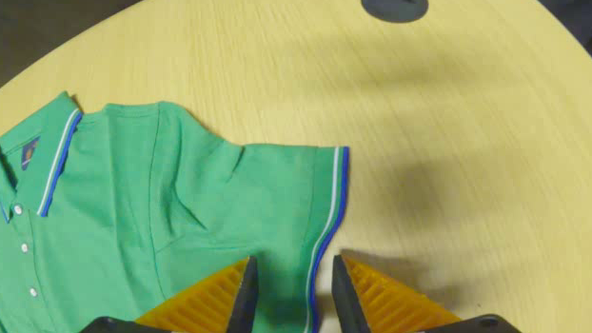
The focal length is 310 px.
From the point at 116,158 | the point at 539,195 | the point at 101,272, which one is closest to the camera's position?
the point at 539,195

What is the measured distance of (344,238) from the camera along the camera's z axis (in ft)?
0.518

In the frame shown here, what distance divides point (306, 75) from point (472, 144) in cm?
11.8

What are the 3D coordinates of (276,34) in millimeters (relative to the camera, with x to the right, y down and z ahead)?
(-15, -113, 212)

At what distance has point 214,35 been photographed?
224 mm

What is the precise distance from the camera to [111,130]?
20.4 cm

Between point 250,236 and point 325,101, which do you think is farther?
point 325,101

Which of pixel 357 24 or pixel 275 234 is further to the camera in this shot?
pixel 357 24

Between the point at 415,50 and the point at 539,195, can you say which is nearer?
the point at 539,195

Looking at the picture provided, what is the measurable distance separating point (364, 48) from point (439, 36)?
60 mm

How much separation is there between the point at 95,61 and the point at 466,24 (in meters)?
0.347

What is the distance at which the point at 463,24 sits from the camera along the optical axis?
0.186 meters

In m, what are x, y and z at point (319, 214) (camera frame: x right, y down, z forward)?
(0.013, 0.030, 0.164)

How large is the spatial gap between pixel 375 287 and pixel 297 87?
144 mm

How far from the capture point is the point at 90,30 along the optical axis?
0.268 metres

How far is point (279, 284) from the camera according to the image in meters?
0.154

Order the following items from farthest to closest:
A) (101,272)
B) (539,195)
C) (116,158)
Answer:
(116,158) > (101,272) > (539,195)

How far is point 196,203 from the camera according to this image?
0.577ft

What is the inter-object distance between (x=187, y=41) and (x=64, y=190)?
179mm

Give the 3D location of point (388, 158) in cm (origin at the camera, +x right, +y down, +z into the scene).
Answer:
(5.3, -0.4, 16.8)

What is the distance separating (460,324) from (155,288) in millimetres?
160

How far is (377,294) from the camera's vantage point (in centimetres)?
11.1

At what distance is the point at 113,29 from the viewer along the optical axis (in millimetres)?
257
